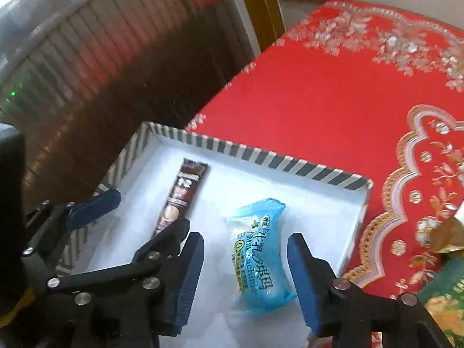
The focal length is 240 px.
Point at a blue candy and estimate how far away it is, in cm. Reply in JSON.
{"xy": [258, 259], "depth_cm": 14.0}
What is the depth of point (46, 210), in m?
0.137
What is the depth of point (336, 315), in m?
0.065
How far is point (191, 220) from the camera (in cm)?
20.0
